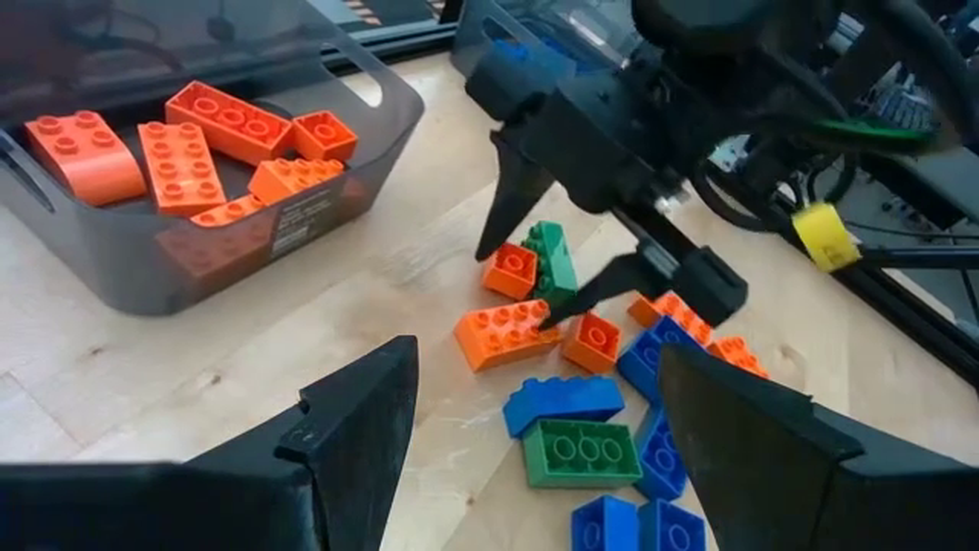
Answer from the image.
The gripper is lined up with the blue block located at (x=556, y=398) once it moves 2.5 centimeters right and 10.3 centimeters down.
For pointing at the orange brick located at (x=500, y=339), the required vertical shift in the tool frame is down.
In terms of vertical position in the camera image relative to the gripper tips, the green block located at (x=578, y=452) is further down.
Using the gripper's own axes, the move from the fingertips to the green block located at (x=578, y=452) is 3.7 centimeters right, 13.0 centimeters down and 13.2 centimeters forward.
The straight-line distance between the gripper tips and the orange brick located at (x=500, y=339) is 19.6 centimeters.
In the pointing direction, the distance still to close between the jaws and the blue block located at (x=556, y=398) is 14.4 centimeters.
